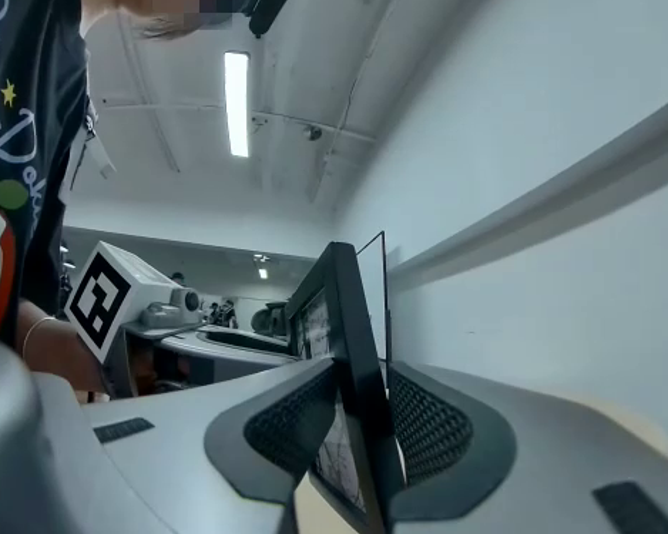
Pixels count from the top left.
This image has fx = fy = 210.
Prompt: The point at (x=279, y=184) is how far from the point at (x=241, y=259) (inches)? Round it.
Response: About 74 in.

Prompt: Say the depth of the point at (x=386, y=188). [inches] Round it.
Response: About 71 in.

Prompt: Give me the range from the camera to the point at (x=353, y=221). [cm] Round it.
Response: About 257 cm.

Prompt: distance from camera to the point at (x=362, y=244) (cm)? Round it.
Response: About 220 cm.

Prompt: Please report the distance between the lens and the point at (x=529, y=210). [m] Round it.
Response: About 0.68 m.

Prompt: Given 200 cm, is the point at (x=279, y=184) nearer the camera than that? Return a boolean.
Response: False

